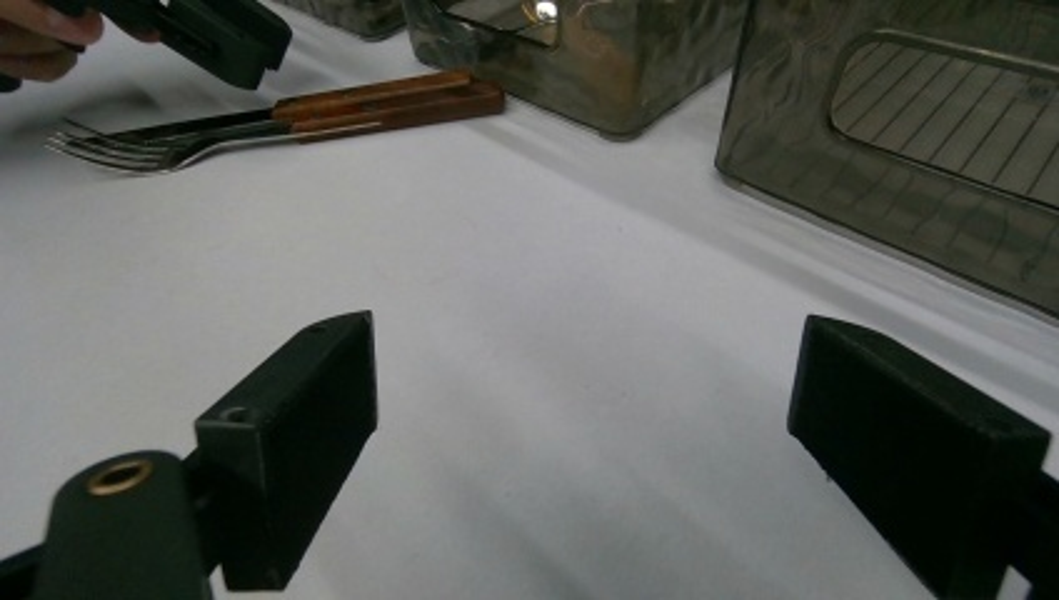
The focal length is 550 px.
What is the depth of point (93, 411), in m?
0.163
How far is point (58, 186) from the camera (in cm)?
25.0
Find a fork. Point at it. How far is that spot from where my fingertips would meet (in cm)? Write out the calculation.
Where the fingertips would meet: pixel (572, 332), depth ≈ 11.2 cm
Fork: pixel (443, 96), depth ≈ 24.9 cm
Forward = object depth - fingertip depth = 24.9 - 11.2 = 13.7 cm
Right of the fingertips ≈ -4.8 cm
Down from the fingertips ≈ -10.0 cm
Total distance = √(forward² + right² + down²) = √(13.7² + (-4.8)² + (-10.0)²) = 17.6 cm
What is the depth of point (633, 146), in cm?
22.5
